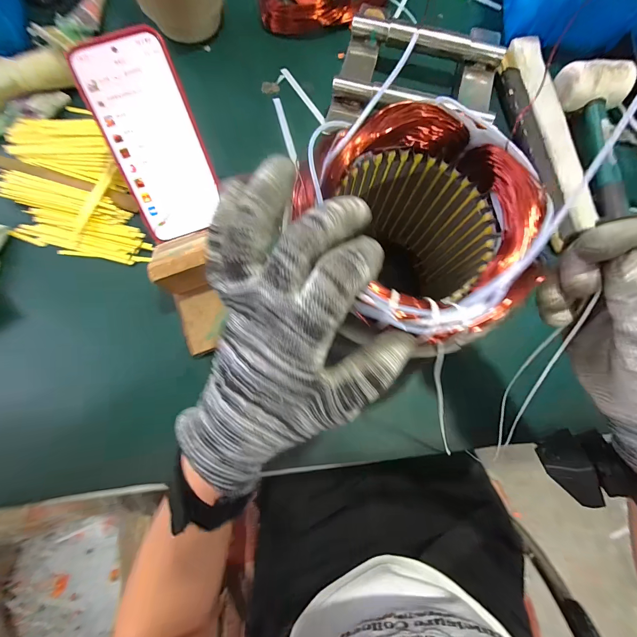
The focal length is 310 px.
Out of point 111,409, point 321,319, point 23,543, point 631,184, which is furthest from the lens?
point 23,543

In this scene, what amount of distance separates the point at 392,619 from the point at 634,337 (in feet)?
0.885

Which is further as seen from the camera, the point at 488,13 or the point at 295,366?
the point at 488,13

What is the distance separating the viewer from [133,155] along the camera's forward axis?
29.2 cm

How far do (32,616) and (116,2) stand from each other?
116.2cm

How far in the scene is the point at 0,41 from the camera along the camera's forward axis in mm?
373

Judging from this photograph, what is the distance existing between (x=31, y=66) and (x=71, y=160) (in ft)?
0.382

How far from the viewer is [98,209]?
1.117 feet

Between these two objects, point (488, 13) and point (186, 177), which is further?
point (488, 13)

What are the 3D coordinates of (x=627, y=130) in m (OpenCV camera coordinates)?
(0.376, -0.228, 0.381)

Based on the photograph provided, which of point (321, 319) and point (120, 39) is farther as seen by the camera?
point (120, 39)

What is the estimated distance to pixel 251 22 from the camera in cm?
41.2

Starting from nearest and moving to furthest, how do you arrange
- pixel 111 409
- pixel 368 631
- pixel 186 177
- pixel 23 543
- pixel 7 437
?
pixel 368 631, pixel 186 177, pixel 7 437, pixel 111 409, pixel 23 543

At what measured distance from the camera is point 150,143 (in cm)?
29.3

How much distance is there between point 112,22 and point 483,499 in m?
0.824

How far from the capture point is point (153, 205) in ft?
1.016

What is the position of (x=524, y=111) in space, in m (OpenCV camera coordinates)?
(0.241, -0.243, 0.367)

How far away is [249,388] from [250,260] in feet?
0.209

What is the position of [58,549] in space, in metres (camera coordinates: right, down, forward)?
(-0.603, 0.535, 0.727)

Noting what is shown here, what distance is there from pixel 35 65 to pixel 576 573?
1.076 meters

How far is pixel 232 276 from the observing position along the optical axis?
0.155m

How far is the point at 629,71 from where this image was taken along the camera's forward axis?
1.131 feet

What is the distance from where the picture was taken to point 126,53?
264mm
